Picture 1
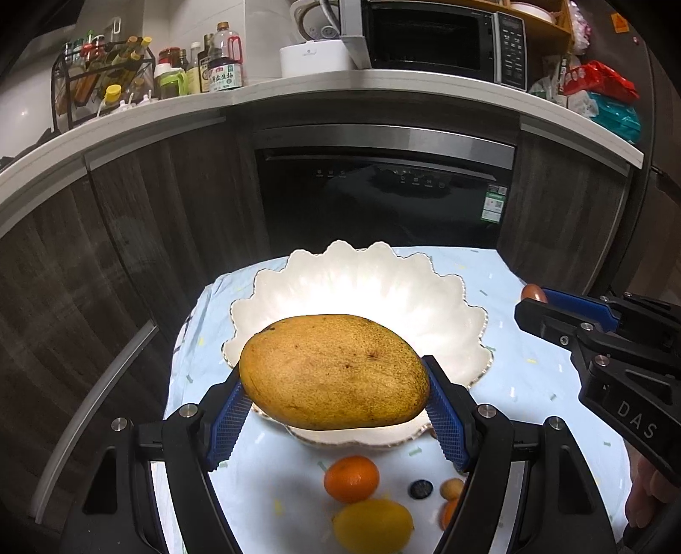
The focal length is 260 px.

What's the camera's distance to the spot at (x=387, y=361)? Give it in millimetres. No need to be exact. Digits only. 91
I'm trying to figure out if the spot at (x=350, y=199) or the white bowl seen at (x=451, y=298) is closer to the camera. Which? white bowl seen at (x=451, y=298)
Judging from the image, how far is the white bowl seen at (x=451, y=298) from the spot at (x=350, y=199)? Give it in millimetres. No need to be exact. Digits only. 358
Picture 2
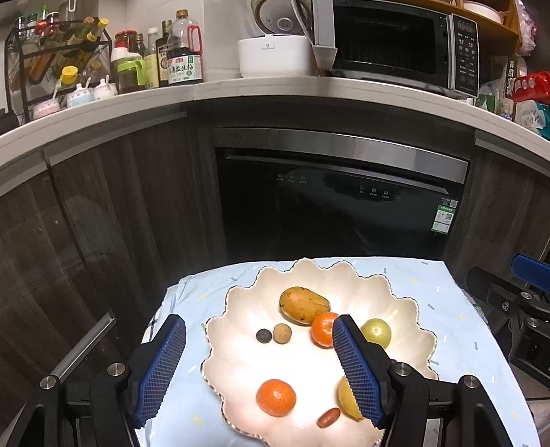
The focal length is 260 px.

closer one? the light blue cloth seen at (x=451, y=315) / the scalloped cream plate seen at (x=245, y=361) scalloped cream plate
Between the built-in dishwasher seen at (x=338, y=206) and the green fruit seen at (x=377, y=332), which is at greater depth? built-in dishwasher
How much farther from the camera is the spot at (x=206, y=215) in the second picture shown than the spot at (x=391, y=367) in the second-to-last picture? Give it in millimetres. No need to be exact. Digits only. 615
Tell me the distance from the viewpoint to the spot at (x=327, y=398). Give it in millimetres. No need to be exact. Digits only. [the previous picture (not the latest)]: 81
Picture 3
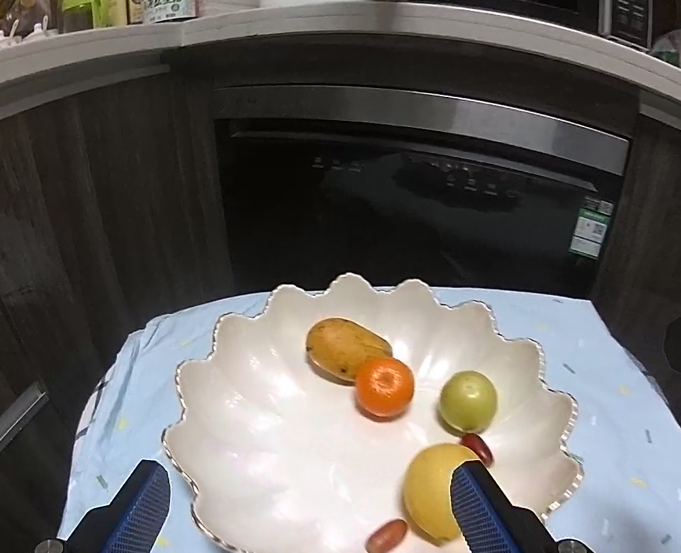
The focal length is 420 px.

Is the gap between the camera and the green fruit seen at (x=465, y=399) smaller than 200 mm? No
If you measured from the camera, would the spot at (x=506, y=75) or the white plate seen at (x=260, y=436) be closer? white plate seen at (x=260, y=436)
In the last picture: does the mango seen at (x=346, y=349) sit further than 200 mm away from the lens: Yes
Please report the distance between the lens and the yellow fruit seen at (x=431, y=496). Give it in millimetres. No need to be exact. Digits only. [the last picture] 217
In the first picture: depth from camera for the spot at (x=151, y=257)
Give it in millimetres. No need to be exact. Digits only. 404
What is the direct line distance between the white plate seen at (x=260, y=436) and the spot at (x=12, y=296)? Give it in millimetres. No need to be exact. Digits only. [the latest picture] 330
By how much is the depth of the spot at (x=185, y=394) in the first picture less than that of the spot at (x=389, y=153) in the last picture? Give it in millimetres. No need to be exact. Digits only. 303
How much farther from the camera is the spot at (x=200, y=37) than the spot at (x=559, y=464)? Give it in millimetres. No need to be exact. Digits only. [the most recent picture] 281
